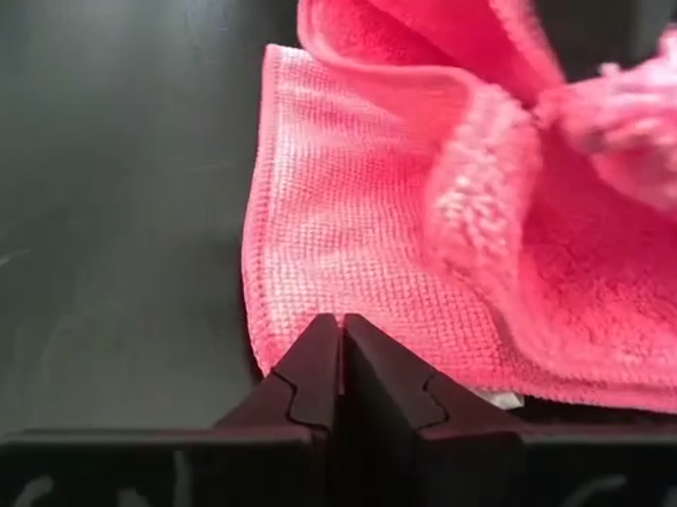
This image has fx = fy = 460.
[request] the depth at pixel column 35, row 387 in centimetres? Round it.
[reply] 9 cm
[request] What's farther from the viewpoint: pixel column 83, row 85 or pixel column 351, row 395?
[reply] Pixel column 83, row 85
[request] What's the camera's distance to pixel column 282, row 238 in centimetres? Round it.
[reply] 13 cm
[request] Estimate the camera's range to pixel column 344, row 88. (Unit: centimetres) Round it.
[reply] 16 cm
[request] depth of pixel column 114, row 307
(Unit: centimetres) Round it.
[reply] 10 cm
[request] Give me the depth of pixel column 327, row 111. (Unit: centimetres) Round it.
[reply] 16 cm
